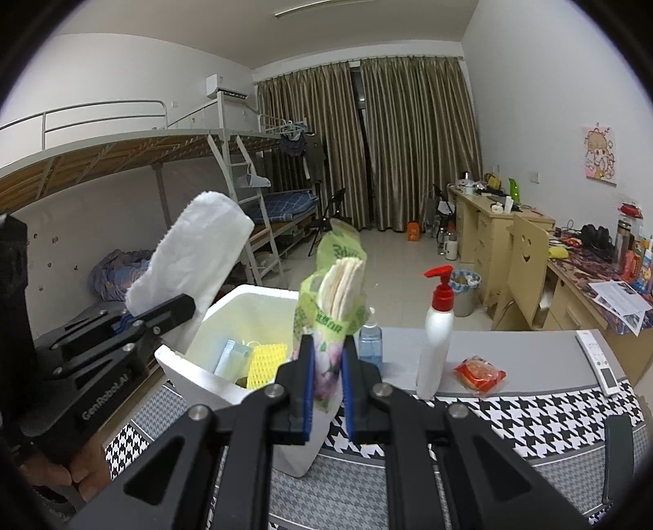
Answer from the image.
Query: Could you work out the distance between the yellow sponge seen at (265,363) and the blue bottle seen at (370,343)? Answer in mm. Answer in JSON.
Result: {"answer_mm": 153}
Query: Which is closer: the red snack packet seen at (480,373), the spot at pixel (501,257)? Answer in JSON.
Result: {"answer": "red snack packet seen at (480,373)"}
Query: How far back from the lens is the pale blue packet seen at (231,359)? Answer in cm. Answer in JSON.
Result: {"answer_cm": 31.0}
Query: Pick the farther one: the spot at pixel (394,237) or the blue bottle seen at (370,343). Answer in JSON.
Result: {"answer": "spot at pixel (394,237)"}
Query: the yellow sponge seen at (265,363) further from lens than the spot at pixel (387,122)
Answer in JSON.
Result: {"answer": false}
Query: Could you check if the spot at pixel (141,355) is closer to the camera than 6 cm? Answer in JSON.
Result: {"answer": false}
